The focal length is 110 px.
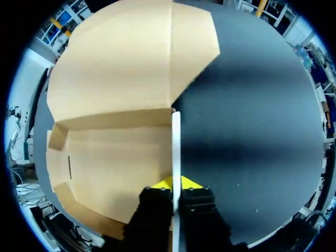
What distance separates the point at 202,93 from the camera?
0.119 m

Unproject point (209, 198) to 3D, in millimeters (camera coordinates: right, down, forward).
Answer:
(23, 44, 64)

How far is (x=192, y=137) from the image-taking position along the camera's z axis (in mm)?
115

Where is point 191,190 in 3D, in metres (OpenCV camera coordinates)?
(0.012, 0.040, 0.072)

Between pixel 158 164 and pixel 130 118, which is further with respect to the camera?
pixel 158 164

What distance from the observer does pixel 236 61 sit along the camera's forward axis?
0.394ft

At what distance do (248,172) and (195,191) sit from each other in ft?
0.266

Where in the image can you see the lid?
(131, 63)

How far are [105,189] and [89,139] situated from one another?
0.226 feet

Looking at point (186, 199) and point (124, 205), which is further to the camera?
point (124, 205)

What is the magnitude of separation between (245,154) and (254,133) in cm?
2.9

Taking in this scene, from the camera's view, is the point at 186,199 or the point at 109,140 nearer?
the point at 186,199

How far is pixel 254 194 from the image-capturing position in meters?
0.101

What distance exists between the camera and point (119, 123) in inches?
3.86

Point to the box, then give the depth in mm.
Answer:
(115, 157), 111 mm

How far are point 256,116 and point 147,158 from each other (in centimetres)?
14.0

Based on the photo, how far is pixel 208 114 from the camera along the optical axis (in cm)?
11.6

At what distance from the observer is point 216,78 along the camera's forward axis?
0.119 meters

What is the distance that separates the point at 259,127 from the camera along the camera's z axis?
109 mm
